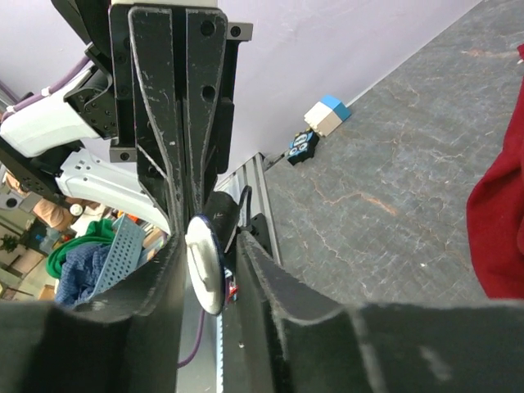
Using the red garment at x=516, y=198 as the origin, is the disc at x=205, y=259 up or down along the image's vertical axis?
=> Down.
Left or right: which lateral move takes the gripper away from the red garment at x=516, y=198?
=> Left.
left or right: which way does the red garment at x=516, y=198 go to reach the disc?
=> Left.
